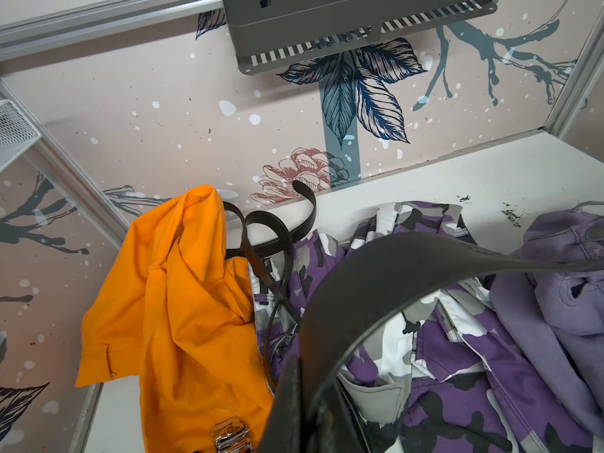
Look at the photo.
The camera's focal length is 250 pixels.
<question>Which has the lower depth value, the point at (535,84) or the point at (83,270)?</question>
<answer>point at (83,270)</answer>
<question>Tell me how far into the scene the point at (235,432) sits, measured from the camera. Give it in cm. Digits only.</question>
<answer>33.5</answer>
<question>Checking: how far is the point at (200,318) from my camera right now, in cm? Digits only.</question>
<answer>37.8</answer>
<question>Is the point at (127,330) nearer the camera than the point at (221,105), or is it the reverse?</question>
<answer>point at (127,330)</answer>
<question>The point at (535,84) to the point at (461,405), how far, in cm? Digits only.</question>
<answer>74.4</answer>
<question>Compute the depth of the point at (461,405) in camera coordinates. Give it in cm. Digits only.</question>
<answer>33.9</answer>
